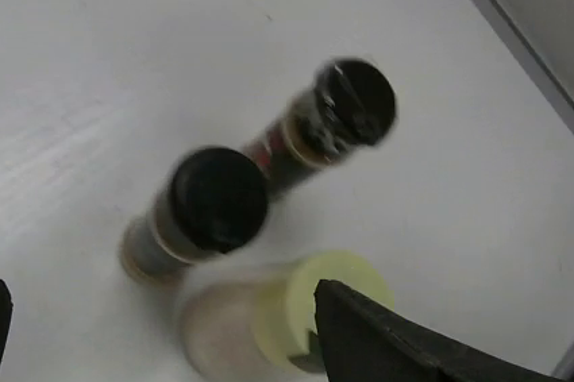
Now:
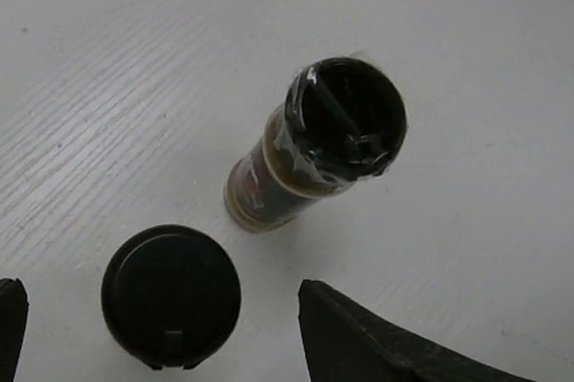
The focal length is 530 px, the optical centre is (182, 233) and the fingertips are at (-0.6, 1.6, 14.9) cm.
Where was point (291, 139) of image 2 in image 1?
[316, 109]
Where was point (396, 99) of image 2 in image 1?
[390, 95]
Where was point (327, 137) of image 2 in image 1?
[343, 109]
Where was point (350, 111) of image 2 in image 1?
[360, 97]
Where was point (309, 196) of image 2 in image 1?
[316, 165]
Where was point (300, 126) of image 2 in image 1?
[327, 99]
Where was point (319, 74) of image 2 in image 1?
[342, 67]
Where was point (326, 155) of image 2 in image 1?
[340, 123]
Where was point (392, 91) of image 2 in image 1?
[388, 89]
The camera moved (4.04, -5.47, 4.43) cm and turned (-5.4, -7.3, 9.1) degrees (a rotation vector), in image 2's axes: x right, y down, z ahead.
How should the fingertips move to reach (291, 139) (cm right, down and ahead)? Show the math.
Same point in image 1: (316, 109)
Lens distortion: small
Corrected for the turn = (316, 109) rotated by (5.4, 7.3, -9.1) degrees = (368, 22)
Disparity in y = 22 - 139 = -117 px
Pixels from centre = 22 - 233 = -211 px
Depth = (focal length · move down - pixels from centre · move ahead) / disparity = (530 · (-5.47) - (-211) · 4.43) / (-117) = (-2899.1 - (-934.73)) / (-117) = -1964.37 / (-117) = 16.8 cm
Right of the camera = (x - centre x) · depth / focal length = (291 - 182) · 16.8 / 530 = 3.5 cm
Down from the camera = (y - centre y) · depth / focal length = (139 - 233) · 16.8 / 530 = -3.0 cm
Offset = (right, down, depth) - fingertips = (3.5, -3.0, 16.8) - (-0.6, 1.6, 14.9) = (4.1, -4.6, 1.9) cm
Between the fingers? no
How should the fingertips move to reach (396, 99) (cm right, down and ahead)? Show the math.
Same point in image 1: (390, 95)
Lens distortion: small
Corrected for the turn = (390, 95) rotated by (5.4, 7.3, -9.1) degrees = (449, -10)
Disparity in y = -10 - 99 = -109 px
Pixels from centre = -10 - 233 = -243 px
Depth = (focal length · move down - pixels from centre · move ahead) / disparity = (530 · (-5.47) - (-243) · 4.43) / (-109) = (-2899.1 - (-1076.49)) / (-109) = -1822.61 / (-109) = 16.7 cm
Right of the camera = (x - centre x) · depth / focal length = (396 - 182) · 16.7 / 530 = 6.7 cm
Down from the camera = (y - centre y) · depth / focal length = (99 - 233) · 16.7 / 530 = -4.2 cm
Offset = (right, down, depth) - fingertips = (6.7, -4.2, 16.7) - (-0.6, 1.6, 14.9) = (7.3, -5.8, 1.8) cm
Between the fingers? no
